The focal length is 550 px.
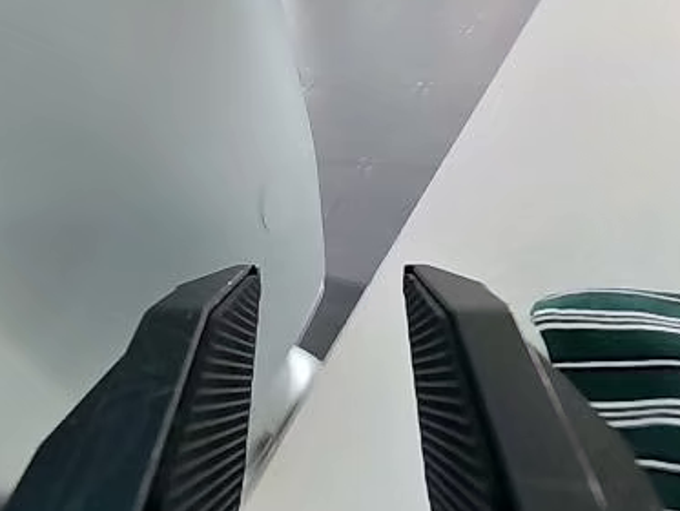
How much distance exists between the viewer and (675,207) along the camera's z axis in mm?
283

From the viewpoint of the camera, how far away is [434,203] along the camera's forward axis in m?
0.335

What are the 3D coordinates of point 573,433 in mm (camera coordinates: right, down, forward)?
(24, 19, 58)

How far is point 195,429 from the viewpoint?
6.2 cm

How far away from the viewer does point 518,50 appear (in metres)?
0.459

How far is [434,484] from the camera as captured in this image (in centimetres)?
7.7

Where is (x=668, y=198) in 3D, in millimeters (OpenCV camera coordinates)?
(172, -30, 291)

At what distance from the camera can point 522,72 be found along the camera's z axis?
43.0 centimetres

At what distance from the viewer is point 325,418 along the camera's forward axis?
9.72 inches

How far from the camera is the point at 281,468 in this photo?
235 mm

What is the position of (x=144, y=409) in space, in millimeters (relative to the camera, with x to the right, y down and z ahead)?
(-21, 17, 60)

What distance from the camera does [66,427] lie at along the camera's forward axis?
0.195 feet
